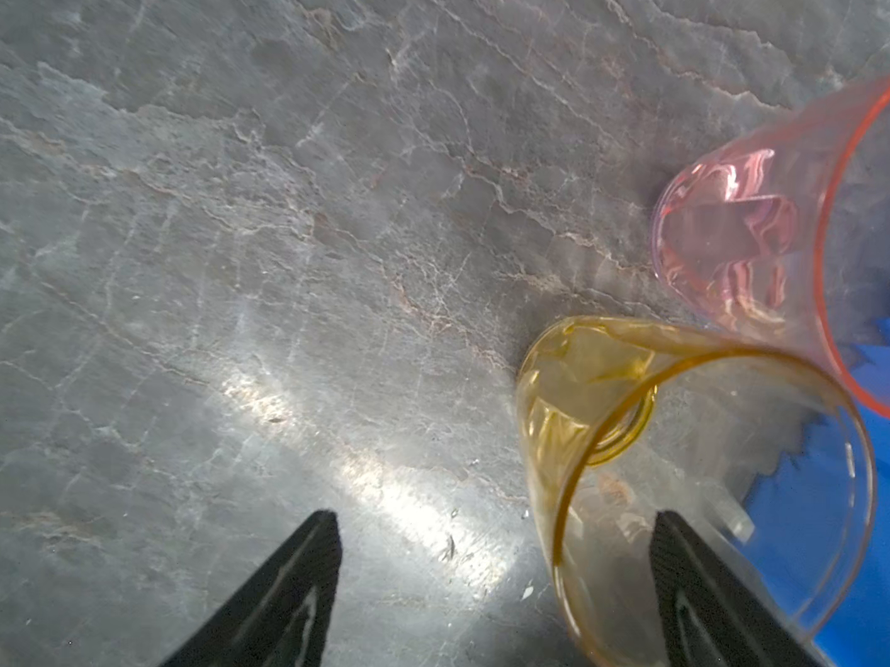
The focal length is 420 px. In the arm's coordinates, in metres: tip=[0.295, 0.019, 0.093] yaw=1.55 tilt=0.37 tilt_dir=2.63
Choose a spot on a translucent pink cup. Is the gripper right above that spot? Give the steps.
Translucent pink cup: pixel (875, 235)
Going straight down, the gripper lands at: (450, 395)
Gap right in the picture ≈ 0.203 m
Gap up in the picture ≈ 0.062 m
Picture right, in the arm's axes = (cos(yaw), sin(yaw)) = (cos(1.55), sin(1.55)) = (0.021, 1.000)
Picture up, in the arm's axes = (-sin(yaw), cos(yaw)) = (-1.000, 0.021)
Move = gap right · picture right + gap up · picture up = 0.203 · (0.021, 1.000) + 0.062 · (-1.000, 0.021) = (-0.058, 0.204) m
Goal = tip + move = (0.295, 0.019) + (-0.058, 0.204) = (0.237, 0.223) m
Distance to move = √((-0.058)² + 0.204²) = 0.212 m
Lined up (within 0.02 m)? 0.212 ≥ 0.02, so no
